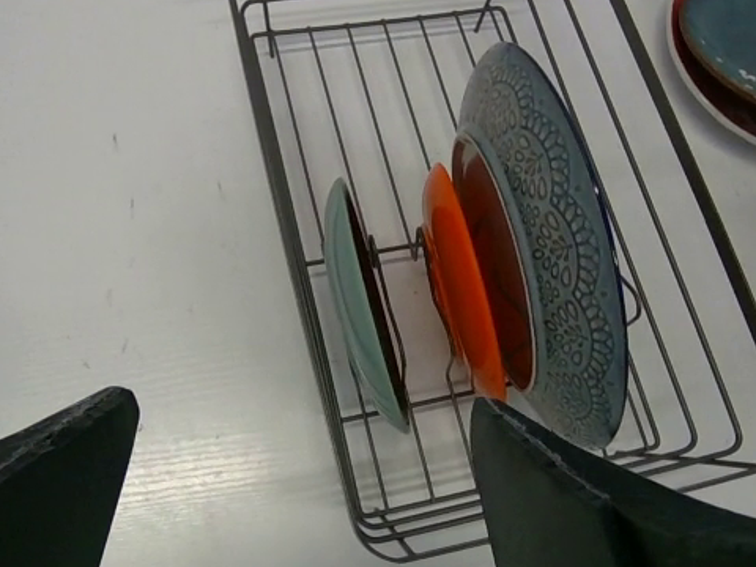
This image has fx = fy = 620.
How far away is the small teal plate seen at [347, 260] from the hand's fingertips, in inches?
6

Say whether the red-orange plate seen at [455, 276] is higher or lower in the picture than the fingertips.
Higher

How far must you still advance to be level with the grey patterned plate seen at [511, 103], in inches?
6

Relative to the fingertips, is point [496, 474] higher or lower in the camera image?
Lower

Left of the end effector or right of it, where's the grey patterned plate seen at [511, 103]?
right

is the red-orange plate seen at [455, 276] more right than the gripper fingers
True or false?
True

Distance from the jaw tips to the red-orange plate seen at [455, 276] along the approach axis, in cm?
14

